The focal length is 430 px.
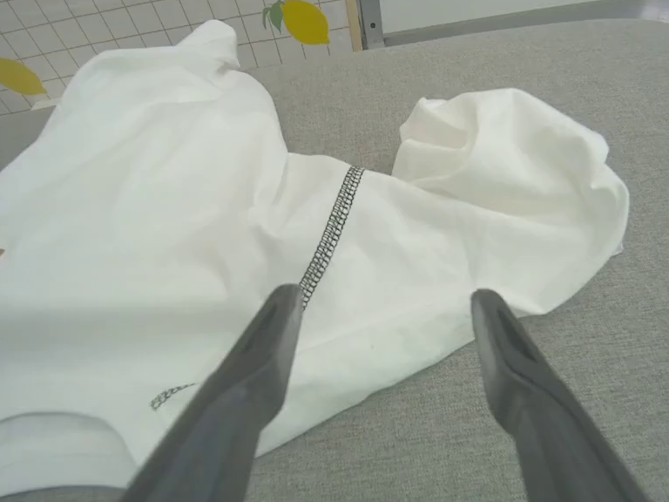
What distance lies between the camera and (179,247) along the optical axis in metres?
0.223

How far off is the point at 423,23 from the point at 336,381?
3.376 feet

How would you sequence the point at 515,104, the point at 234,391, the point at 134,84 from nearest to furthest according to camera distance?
the point at 234,391 < the point at 515,104 < the point at 134,84

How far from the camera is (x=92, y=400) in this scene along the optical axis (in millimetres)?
198

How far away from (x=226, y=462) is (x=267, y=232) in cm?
15.1

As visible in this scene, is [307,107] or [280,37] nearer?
[307,107]

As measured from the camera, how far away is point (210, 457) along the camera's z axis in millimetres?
70

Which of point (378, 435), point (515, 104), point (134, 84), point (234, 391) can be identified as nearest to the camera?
point (234, 391)

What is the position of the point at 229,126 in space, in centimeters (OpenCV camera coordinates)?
(-6.5, -7.8, 27.8)

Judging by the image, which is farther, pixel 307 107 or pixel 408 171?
pixel 307 107

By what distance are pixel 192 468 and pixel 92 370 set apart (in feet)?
0.549

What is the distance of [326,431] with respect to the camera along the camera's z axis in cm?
18.3

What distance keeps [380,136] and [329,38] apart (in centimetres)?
65.5

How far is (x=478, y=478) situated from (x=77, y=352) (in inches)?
7.34

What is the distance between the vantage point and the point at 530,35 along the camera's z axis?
0.363 metres

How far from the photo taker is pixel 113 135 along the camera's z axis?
28.4 centimetres

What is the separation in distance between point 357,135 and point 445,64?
11.3 centimetres

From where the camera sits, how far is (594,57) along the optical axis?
0.326 metres

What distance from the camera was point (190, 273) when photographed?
0.216m

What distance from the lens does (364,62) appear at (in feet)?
1.212

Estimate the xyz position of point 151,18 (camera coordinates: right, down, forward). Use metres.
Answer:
(-0.338, -0.431, 0.824)

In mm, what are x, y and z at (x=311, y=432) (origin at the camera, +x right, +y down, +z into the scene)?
(-9, 78, 184)

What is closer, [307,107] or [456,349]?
[456,349]
